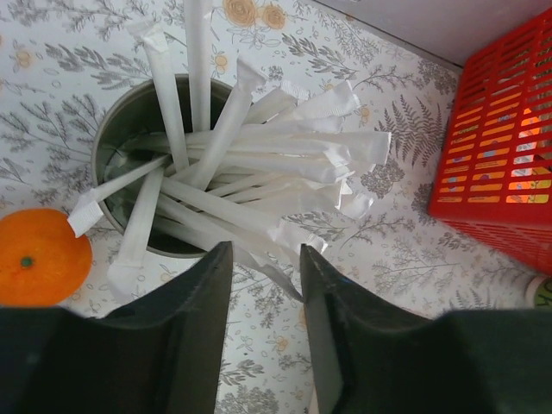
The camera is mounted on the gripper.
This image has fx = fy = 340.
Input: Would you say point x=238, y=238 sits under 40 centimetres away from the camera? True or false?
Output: True.
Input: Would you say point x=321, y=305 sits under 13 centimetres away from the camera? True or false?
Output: True.
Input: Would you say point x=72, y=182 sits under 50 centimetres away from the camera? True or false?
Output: True.
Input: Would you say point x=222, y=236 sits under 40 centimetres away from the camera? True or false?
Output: True.
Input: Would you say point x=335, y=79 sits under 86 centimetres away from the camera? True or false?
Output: True.
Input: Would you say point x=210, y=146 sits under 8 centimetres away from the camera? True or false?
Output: False.
